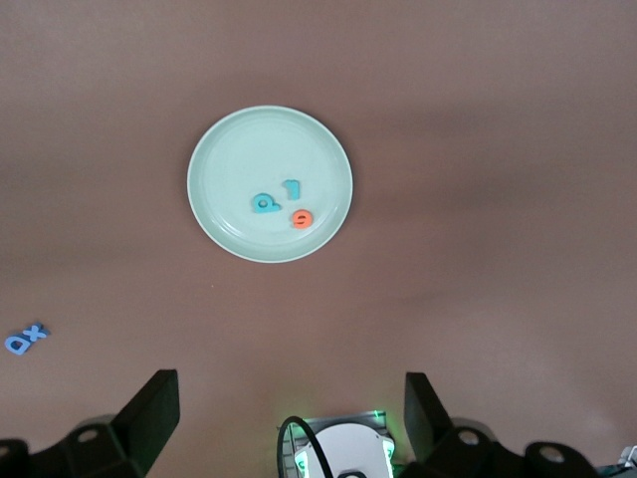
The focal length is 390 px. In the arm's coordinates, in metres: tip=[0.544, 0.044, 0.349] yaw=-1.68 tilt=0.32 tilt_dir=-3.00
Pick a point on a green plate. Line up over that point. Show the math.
Green plate: at (269, 166)
Where the gripper would land: (285, 172)
Error right in the picture ≈ -0.021 m
Error up in the picture ≈ 0.008 m
Picture right, in the arm's axes = (cos(yaw), sin(yaw)) = (cos(-1.68), sin(-1.68)) = (-0.109, -0.994)
Picture up, in the arm's axes = (-sin(yaw), cos(yaw)) = (0.994, -0.109)
Move = error right * picture right + error up * picture up = -0.021 * (-0.109, -0.994) + 0.008 * (0.994, -0.109) = (0.010, 0.020) m
Goal = tip + move = (0.544, 0.044) + (0.010, 0.020) = (0.554, 0.064) m
Distance to move = sqrt(0.010^2 + 0.020^2) = 0.022 m
Lined up before the move (within 0.02 m)? 0.022 >= 0.02, so no
